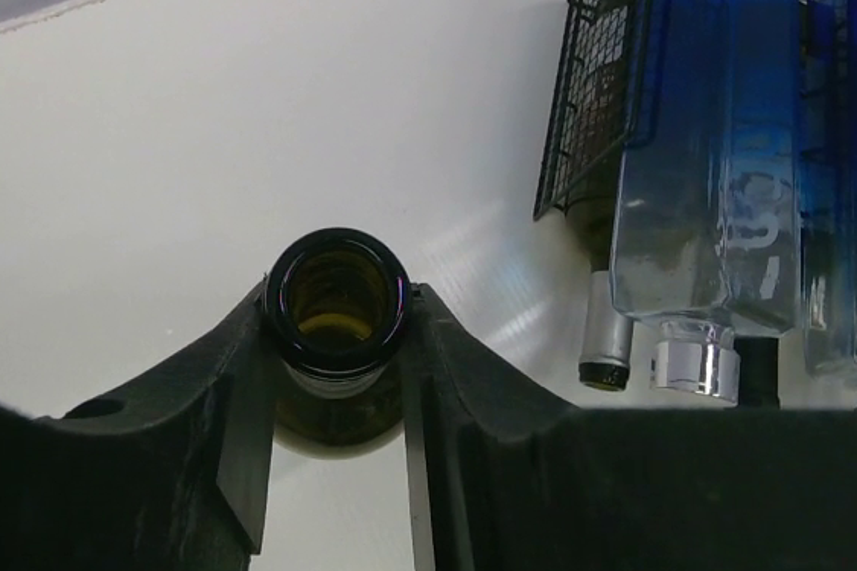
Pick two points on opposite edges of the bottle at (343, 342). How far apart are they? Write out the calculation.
Actual span: about 2.6 cm
Endpoints: (274, 342), (401, 342)
Span in the image = 401 - 274 = 127 px
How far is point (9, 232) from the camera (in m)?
0.386
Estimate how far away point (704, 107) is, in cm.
28.3
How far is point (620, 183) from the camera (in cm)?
29.5
